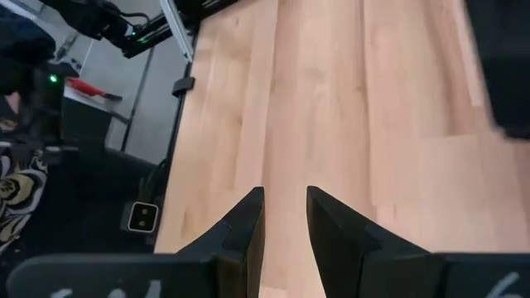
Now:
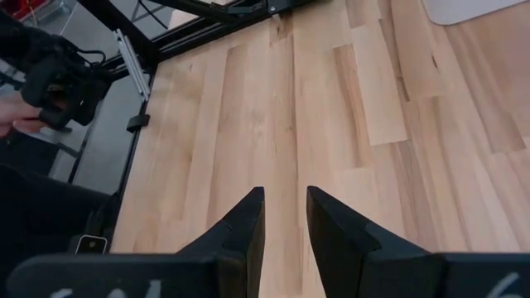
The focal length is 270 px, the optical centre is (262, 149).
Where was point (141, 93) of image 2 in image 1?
[184, 55]
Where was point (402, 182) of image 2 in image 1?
[521, 155]
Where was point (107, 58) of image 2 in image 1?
[150, 20]
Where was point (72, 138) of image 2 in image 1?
[122, 106]
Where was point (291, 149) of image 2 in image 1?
[361, 112]
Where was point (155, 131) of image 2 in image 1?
[201, 94]
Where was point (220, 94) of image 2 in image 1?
[272, 51]
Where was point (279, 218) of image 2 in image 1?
[346, 193]
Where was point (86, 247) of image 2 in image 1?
[139, 213]
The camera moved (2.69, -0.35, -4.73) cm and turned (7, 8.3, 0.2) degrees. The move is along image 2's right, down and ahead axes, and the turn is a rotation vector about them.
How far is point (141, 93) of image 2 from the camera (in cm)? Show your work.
Match in image 1: (184, 55)
Lens distortion: small
With the camera's turn undone = (184, 55) rotated by (-7, -8.3, -0.2) degrees = (143, 87)
Disparity in y = 87 - 93 = -6 px, too small to triangulate
Depth ≈ 58.5 cm
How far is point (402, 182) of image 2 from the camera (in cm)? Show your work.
Match in image 1: (521, 155)
Lens distortion: small
With the camera's turn undone = (521, 155) rotated by (-7, -8.3, -0.2) degrees = (457, 185)
Disparity in x = 457 - 402 = 55 px
Pixels from centre = 457 - 262 = 195 px
Depth = (focal length × move right - pixels from centre × move ahead) / disparity = (270 × 2.69 - 195 × (-4.73)) / 55 = (726.3 - (-922.35)) / 55 = 1648.65 / 55 = 30.0 cm
